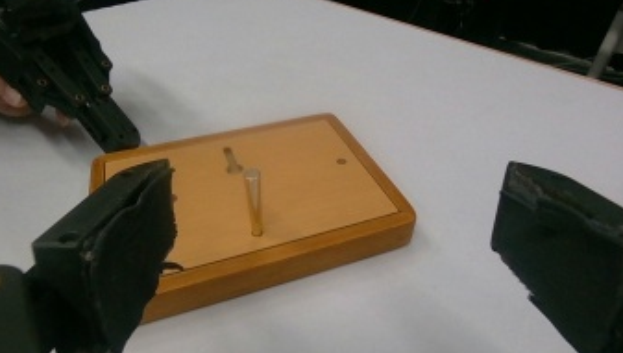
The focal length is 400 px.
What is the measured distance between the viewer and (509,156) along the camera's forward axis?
0.307m

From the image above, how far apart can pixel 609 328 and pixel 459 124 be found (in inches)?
11.43

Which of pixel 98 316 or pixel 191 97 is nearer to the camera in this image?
pixel 98 316

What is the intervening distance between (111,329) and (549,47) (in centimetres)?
213.9

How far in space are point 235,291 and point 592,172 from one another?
0.859ft

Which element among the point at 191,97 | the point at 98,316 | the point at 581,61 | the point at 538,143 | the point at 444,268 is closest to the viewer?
the point at 98,316

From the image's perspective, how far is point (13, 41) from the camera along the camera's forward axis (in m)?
0.232

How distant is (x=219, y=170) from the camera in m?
0.252

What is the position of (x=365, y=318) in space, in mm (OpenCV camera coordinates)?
(26, 69, 200)

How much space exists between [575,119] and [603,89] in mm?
80

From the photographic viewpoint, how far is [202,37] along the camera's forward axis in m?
0.476

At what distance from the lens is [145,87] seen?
0.377 metres

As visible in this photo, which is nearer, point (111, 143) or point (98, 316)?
point (98, 316)

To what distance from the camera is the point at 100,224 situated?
0.065 meters

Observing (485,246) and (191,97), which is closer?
(485,246)

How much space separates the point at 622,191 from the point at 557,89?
15.2cm

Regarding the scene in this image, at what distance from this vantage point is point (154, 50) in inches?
17.48

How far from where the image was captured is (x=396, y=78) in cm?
40.3

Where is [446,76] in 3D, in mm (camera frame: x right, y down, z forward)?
(137, -102, 411)

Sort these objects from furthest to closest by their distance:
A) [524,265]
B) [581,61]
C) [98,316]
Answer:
[581,61]
[524,265]
[98,316]

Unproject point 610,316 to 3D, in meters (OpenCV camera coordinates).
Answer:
(0.048, 0.023, 0.068)

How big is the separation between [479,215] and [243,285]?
153mm

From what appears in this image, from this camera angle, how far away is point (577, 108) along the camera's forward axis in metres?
0.368
